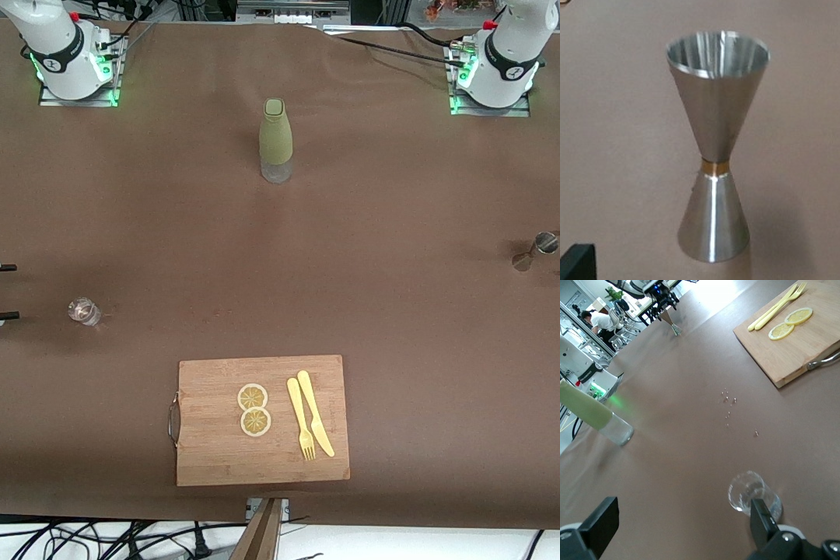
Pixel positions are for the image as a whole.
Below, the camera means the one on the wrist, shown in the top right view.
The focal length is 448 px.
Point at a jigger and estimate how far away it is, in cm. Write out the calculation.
Location: (714, 143)
Edges: (716, 32), (729, 259)
Span in the image = sqrt((729 - 716)^2 + (259 - 32)^2) = 227 px
Actual span: about 12.4 cm
Depth = focal length * actual span / span in the image = 448 * 12.4 / 227 = 24.5 cm
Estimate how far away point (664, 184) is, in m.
0.294
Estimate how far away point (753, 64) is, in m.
0.217
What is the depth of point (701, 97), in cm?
20.3
